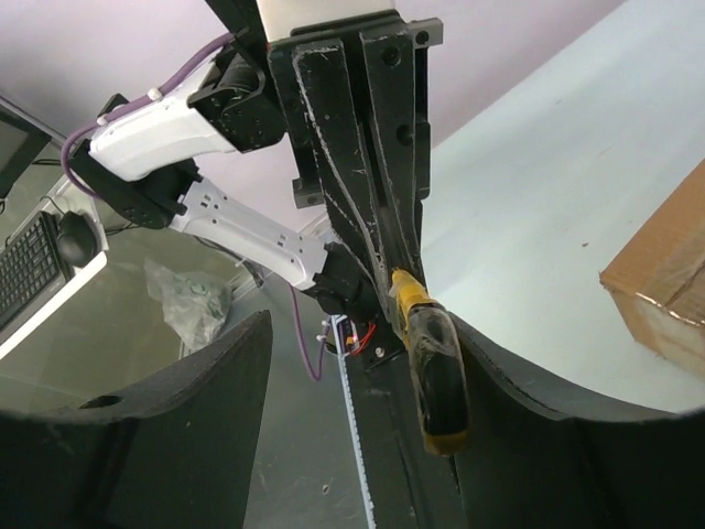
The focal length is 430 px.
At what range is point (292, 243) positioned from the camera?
57.2cm

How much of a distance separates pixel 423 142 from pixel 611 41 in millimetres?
623

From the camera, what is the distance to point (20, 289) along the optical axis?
732 millimetres

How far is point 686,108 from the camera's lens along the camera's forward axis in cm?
52.4

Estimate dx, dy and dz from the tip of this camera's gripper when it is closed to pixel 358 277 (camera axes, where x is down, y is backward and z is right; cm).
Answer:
(0.5, -47.2, 1.3)

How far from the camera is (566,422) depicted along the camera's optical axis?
53 millimetres

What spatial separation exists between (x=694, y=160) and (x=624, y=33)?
281 mm

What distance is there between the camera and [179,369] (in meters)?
0.092

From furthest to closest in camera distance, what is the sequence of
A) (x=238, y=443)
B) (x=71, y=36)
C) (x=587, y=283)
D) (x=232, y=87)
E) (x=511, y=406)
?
1. (x=71, y=36)
2. (x=587, y=283)
3. (x=232, y=87)
4. (x=238, y=443)
5. (x=511, y=406)

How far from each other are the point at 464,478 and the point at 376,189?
0.435ft

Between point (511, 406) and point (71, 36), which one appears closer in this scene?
point (511, 406)

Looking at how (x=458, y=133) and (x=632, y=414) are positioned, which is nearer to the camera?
(x=632, y=414)

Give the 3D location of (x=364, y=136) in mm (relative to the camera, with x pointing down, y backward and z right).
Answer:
(-58, -199, 6)

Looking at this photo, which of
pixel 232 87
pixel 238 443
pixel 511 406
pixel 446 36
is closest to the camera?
pixel 511 406

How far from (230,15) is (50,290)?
0.633 m

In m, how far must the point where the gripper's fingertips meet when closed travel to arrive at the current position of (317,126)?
0.091

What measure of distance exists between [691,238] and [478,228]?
337 mm

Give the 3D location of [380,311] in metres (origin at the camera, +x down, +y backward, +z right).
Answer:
(0.076, -0.666, 0.047)

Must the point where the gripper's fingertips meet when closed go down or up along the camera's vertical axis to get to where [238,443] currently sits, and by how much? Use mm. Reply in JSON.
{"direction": "down", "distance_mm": 27}

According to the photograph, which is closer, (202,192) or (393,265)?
(393,265)

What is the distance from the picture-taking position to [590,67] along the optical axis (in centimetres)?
65.5

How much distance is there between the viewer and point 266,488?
0.655 m

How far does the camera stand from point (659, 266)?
0.327 metres

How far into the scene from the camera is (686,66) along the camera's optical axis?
0.551 m

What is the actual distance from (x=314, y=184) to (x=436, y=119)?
2.146 feet

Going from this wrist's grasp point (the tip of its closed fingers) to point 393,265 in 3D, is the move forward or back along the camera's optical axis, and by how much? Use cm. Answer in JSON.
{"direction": "forward", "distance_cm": 4.7}

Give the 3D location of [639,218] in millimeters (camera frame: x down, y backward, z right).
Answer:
(-50, -496, 340)
